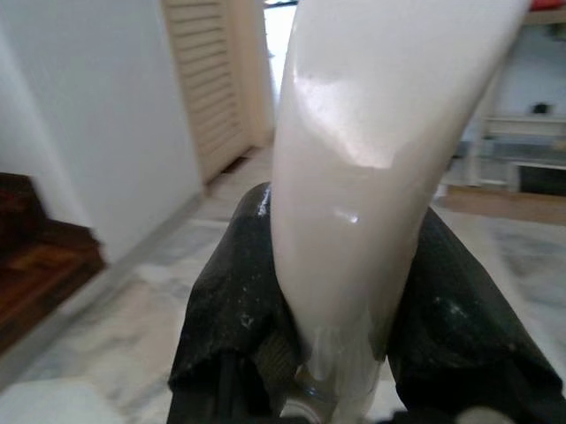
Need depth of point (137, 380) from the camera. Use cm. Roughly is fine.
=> Roughly 91 centimeters.
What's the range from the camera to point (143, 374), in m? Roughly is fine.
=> Roughly 0.92 meters.
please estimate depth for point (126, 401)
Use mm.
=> Roughly 875 millimeters.
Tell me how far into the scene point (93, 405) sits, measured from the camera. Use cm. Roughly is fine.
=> Roughly 87 centimeters.
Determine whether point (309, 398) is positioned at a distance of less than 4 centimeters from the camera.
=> No.
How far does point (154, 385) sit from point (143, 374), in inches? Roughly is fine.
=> Roughly 2 inches.
